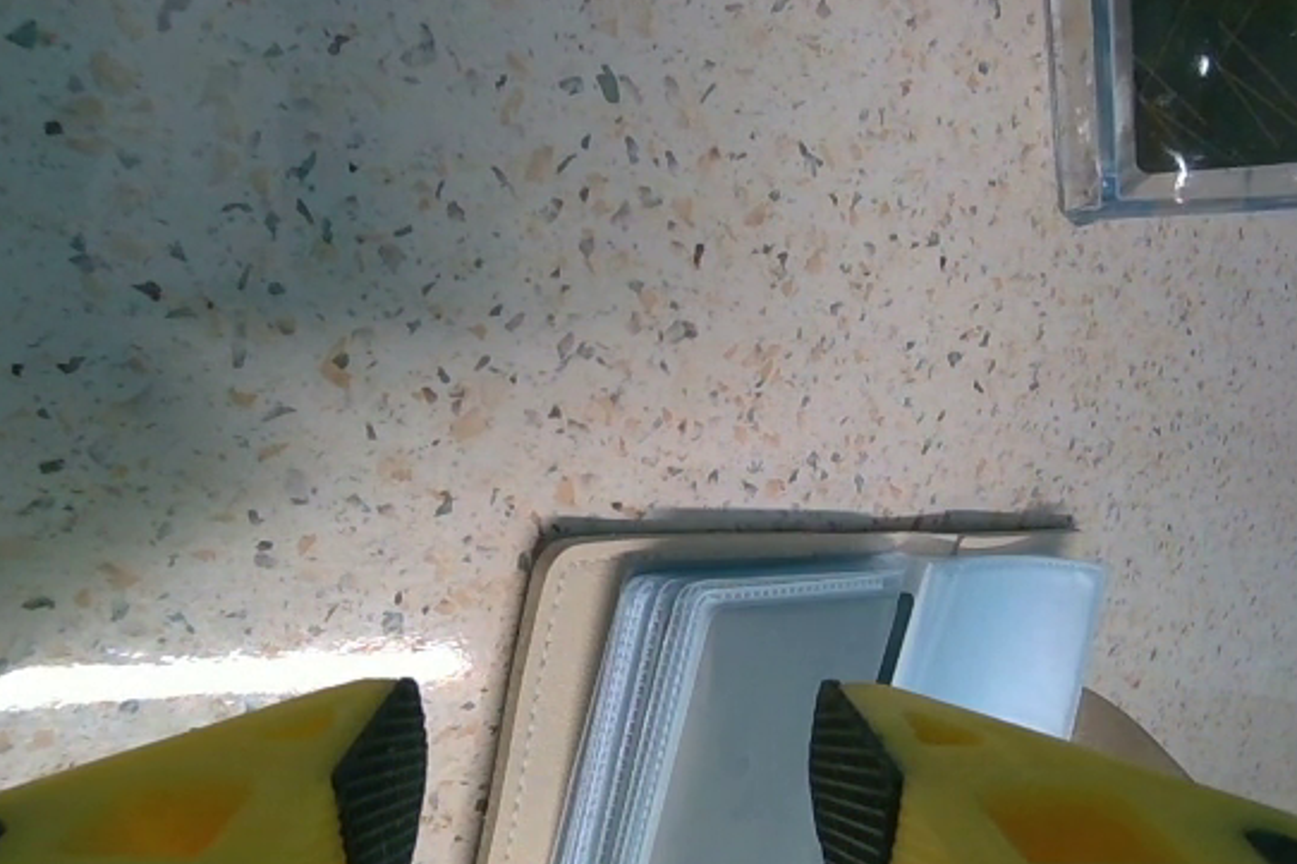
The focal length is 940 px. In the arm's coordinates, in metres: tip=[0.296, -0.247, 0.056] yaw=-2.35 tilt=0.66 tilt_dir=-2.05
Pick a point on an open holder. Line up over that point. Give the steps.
Open holder: at (750, 697)
Where the gripper would land: (425, 560)
Gap right in the picture ≈ 0.050 m
Gap up in the picture ≈ -0.035 m
Picture right, in the arm's axes = (cos(yaw), sin(yaw)) = (cos(-2.35), sin(-2.35)) = (-0.703, -0.711)
Picture up, in the arm's axes = (-sin(yaw), cos(yaw)) = (0.711, -0.703)
Move = gap right × picture right + gap up × picture up = 0.050 × (-0.703, -0.711) + (-0.035) × (0.711, -0.703) = (-0.060, -0.011) m
Target = tip + move = (0.296, -0.247) + (-0.060, -0.011) = (0.236, -0.258) m
Length of the move = √((-0.060)² + (-0.011)²) = 0.061 m
Lined up before the move (within 0.02 m)? 0.061 ≥ 0.02, so no
